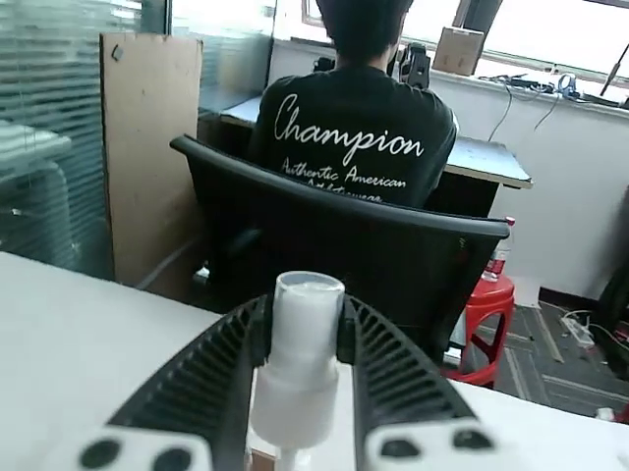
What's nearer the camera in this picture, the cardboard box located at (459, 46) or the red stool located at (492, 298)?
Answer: Looks like the red stool.
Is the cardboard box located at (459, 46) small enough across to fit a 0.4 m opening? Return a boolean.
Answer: true
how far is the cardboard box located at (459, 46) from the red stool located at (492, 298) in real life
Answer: I'd say 1.106 m.
